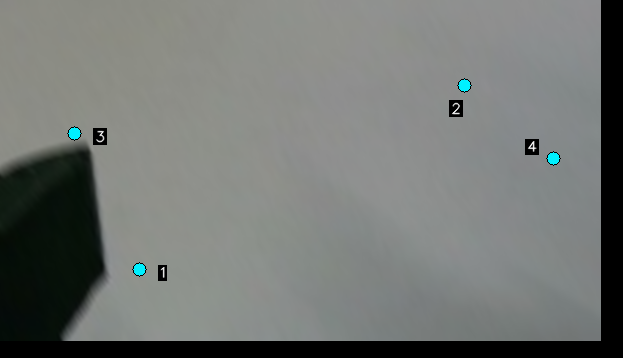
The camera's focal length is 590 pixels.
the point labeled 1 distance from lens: 0.161 metres.
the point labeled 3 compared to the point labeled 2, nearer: The point labeled 2.
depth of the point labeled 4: 0.148 metres.
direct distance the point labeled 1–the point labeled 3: 0.064 metres.
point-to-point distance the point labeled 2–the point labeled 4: 0.035 metres.
